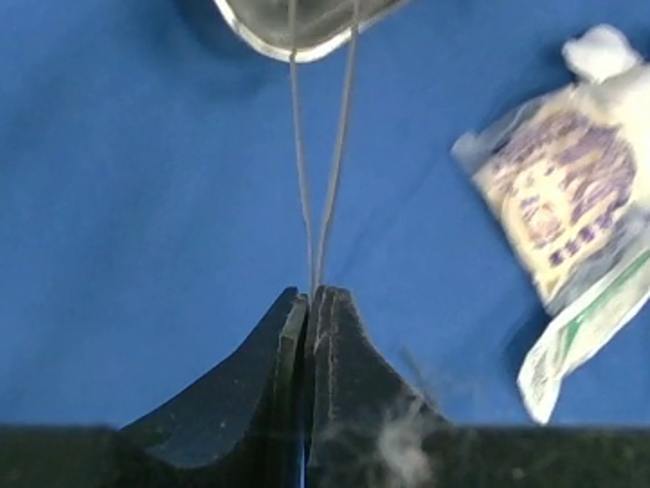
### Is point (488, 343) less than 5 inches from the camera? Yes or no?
no

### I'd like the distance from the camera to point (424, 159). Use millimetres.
Approximately 319 millimetres.

